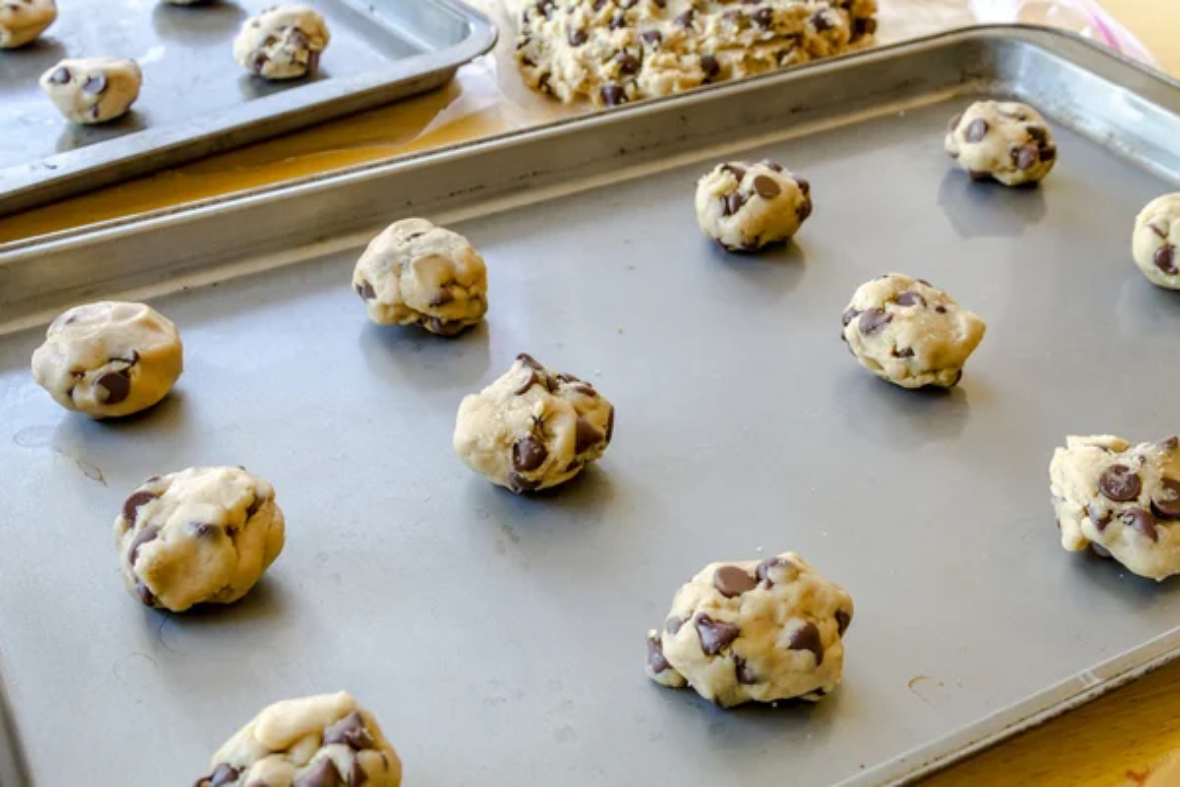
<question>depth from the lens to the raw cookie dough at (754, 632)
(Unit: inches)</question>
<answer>Approx. 14.5 in.</answer>
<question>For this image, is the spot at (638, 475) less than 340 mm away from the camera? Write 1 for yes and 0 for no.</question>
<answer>0</answer>
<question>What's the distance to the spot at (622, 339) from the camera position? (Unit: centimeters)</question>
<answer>Approx. 47.7 cm.</answer>
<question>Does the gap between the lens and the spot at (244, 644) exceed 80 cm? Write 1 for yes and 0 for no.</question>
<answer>0</answer>
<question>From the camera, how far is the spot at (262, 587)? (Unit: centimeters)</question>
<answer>Approx. 40.0 cm.</answer>
